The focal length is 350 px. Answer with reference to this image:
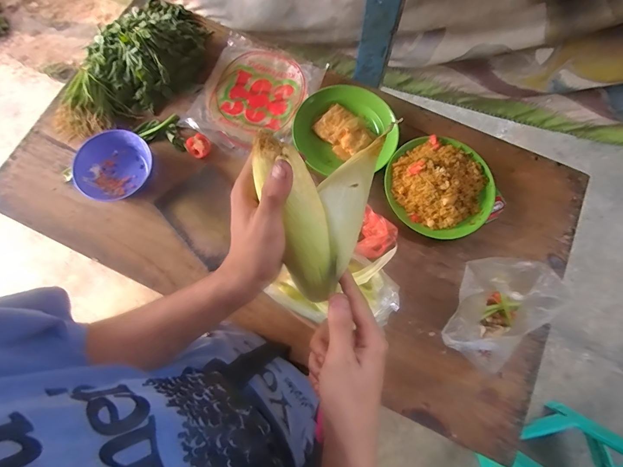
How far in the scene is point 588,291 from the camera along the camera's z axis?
1.663 metres

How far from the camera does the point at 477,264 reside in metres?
0.559

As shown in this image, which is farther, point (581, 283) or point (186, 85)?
point (581, 283)

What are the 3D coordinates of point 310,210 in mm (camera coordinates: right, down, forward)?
(-1, -19, 292)

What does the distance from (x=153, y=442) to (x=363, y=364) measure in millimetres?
161

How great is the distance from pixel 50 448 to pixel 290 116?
0.674m

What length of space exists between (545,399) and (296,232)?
1.752m

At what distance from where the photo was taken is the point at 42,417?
193 mm

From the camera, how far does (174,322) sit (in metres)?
0.315

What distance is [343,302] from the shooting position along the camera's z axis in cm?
31.0

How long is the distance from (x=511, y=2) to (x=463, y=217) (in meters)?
0.423

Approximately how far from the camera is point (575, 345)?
1606mm

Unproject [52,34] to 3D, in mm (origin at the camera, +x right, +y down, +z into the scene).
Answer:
(-1410, -1083, 1891)

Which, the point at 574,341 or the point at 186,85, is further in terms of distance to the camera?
the point at 574,341

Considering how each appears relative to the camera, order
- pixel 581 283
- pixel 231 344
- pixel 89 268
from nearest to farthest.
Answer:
1. pixel 231 344
2. pixel 89 268
3. pixel 581 283

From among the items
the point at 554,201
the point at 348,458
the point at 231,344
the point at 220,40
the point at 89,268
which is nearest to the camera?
the point at 348,458

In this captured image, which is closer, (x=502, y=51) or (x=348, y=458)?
(x=348, y=458)

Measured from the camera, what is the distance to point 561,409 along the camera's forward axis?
142.1 cm

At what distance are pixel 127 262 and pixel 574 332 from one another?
188.4cm

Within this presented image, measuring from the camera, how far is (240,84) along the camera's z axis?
2.573 ft

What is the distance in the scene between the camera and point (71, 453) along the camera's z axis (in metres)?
0.187

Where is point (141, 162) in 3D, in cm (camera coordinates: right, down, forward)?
(-35.2, -14.8, 72.0)

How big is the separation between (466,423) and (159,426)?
0.574 m
